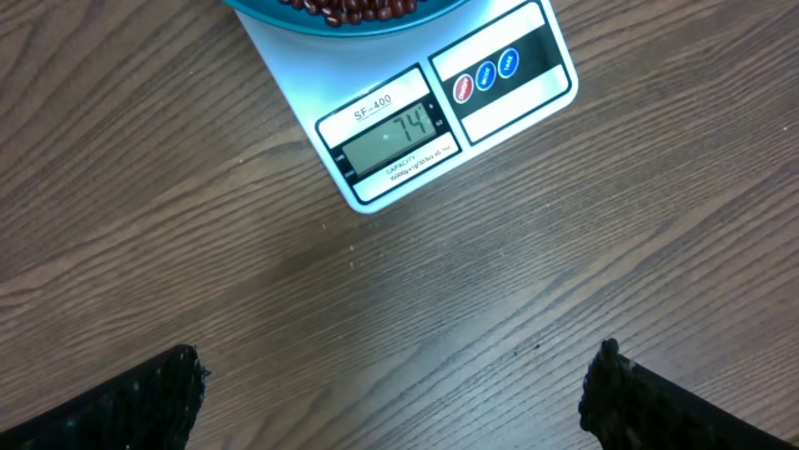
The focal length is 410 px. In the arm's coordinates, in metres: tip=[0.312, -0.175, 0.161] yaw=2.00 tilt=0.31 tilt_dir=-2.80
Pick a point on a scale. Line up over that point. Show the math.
Scale: at (408, 99)
Going straight down, the gripper lands at: (393, 240)
Offset right in the picture: about 0.008 m
Offset up in the picture: about 0.085 m
Picture right, in the arm's axes = (cos(yaw), sin(yaw)) = (cos(2.00), sin(2.00)) = (-0.416, 0.909)
Picture up, in the arm's axes = (-sin(yaw), cos(yaw)) = (-0.909, -0.416)
Move = offset right * picture right + offset up * picture up = 0.008 * (-0.416, 0.909) + 0.085 * (-0.909, -0.416) = (-0.081, -0.028) m
Target = tip + move = (0.312, -0.175) + (-0.081, -0.028) = (0.231, -0.203) m
Length of the move = sqrt((-0.081)^2 + (-0.028)^2) = 0.086 m
Lined up already (within 0.02 m)? 0.086 >= 0.02, so no
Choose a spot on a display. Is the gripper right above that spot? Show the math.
Display: at (406, 129)
Going straight down, the gripper lands at: (393, 240)
Offset right in the picture: about 0.006 m
Offset up in the picture: about 0.069 m
Picture right, in the arm's axes = (cos(yaw), sin(yaw)) = (cos(2.00), sin(2.00)) = (-0.416, 0.909)
Picture up, in the arm's axes = (-sin(yaw), cos(yaw)) = (-0.909, -0.416)
Move = offset right * picture right + offset up * picture up = 0.006 * (-0.416, 0.909) + 0.069 * (-0.909, -0.416) = (-0.065, -0.023) m
Target = tip + move = (0.312, -0.175) + (-0.065, -0.023) = (0.247, -0.198) m
Length of the move = sqrt((-0.065)^2 + (-0.023)^2) = 0.069 m
Lined up (within 0.02 m)? 0.069 >= 0.02, so no
